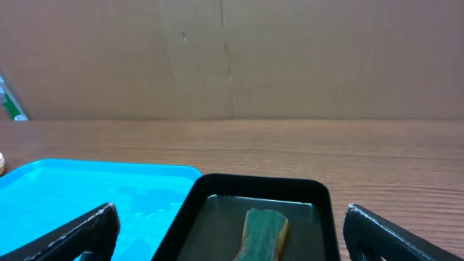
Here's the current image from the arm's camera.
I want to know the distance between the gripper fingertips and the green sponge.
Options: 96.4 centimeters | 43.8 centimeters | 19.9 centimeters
19.9 centimeters

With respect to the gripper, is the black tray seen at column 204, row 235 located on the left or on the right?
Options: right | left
left

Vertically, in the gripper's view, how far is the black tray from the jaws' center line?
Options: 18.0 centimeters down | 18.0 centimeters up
18.0 centimeters down

